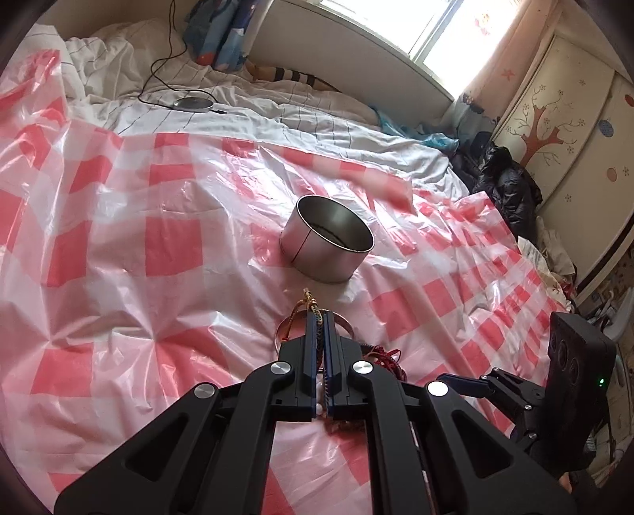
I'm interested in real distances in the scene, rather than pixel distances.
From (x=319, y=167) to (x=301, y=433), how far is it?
41.8 centimetres

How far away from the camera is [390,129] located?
3.041 ft

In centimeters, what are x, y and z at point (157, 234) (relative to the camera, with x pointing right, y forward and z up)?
(-14.2, 18.7, 2.1)

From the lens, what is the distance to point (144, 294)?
0.163 metres

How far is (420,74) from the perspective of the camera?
3.068 ft

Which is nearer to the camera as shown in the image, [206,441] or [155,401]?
[206,441]

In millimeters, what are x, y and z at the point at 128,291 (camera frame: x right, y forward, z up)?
(-149, 153, -27)

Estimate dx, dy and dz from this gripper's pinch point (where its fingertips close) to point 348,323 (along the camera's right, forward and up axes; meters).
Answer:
(0.033, 0.103, -0.030)

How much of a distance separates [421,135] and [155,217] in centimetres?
137.4

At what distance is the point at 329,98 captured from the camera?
2.747 feet

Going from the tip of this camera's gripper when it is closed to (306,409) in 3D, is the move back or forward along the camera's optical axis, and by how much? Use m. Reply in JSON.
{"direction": "back", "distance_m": 0.068}

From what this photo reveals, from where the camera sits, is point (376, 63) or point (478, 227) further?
point (376, 63)

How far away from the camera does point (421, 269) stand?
0.351 metres

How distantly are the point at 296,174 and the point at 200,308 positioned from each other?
287mm

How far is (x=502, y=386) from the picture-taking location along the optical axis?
0.490 ft

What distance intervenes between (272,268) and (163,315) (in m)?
0.114

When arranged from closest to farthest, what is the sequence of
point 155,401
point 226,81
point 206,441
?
point 206,441, point 155,401, point 226,81

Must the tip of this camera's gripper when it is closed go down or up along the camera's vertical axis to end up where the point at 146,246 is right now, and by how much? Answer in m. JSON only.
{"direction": "up", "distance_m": 0.045}

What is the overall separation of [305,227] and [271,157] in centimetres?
21.3

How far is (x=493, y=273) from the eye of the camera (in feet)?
1.662

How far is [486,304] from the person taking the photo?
394 mm

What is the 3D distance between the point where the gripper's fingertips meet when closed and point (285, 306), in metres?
0.090

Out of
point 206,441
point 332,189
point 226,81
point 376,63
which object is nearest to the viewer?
point 206,441

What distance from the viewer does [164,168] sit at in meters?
0.242

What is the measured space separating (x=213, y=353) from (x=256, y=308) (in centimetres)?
5.5

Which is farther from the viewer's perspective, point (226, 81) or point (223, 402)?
point (226, 81)

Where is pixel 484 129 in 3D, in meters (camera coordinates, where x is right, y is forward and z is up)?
(0.991, 1.026, 0.752)
